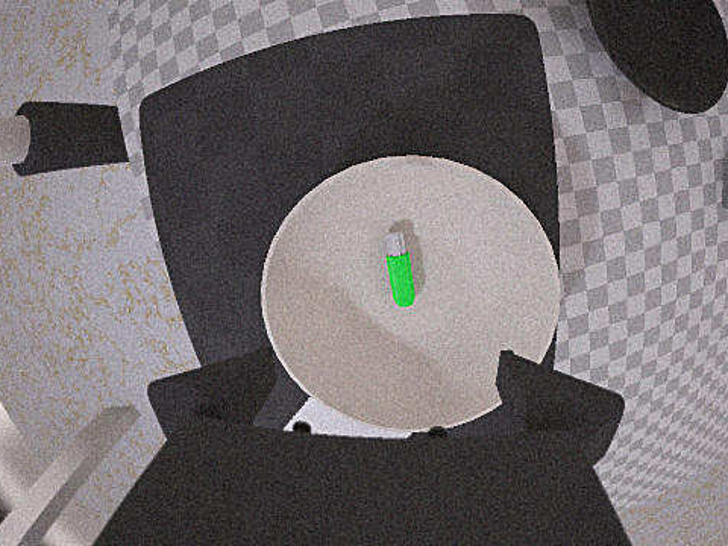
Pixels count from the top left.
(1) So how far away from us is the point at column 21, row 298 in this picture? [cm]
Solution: 134.7 centimetres
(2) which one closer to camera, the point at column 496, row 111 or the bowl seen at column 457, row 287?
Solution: the point at column 496, row 111
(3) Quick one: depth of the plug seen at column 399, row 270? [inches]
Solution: 9.2 inches
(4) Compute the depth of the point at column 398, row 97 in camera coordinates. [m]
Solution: 0.213 metres
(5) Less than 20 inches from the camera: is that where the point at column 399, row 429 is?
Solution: yes
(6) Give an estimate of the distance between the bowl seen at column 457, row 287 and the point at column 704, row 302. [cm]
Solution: 27.1 centimetres
